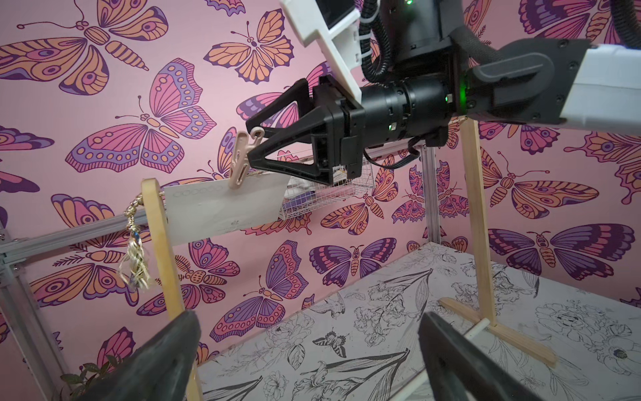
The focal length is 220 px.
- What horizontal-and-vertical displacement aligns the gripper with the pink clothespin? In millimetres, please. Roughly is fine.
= 69 left, 12 up
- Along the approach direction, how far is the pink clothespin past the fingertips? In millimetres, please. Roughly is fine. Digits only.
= 152
